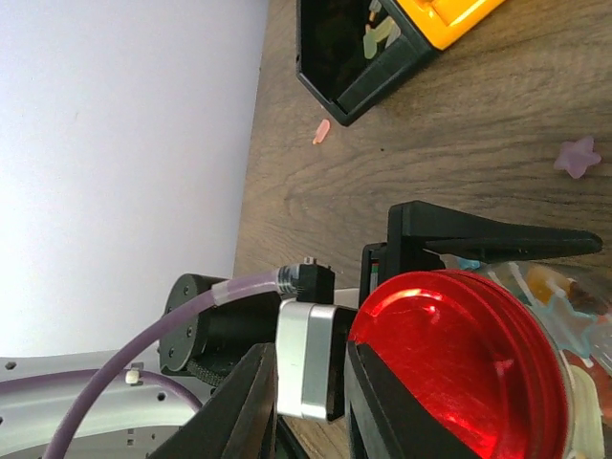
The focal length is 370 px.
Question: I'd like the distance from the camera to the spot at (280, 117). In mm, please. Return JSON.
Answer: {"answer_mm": 592}

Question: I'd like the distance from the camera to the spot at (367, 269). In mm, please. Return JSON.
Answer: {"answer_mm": 200}

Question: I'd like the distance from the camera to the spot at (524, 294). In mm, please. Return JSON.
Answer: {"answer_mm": 134}

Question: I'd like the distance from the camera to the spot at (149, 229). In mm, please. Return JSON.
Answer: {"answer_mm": 712}

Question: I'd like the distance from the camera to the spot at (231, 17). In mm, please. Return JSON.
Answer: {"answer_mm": 737}

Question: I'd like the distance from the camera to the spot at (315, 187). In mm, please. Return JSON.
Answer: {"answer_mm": 465}

